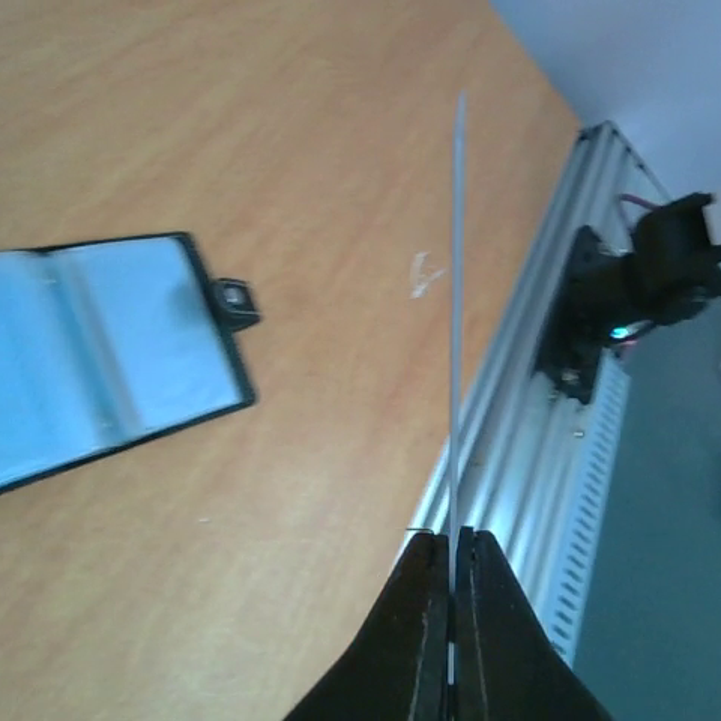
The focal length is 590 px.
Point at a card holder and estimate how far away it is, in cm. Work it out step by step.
Pixel: (107, 353)
Opposite edges: (97, 243), (119, 449)
Size in pixels = √((119 − 97)² + (449 − 243)²) = 207 px
Physical size ≈ 10.3 cm
Depth = focal length × physical size / size in pixels = 590 × 10.3 / 207 = 29.4 cm
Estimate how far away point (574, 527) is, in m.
0.469
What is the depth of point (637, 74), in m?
0.685
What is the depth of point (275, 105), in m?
0.398
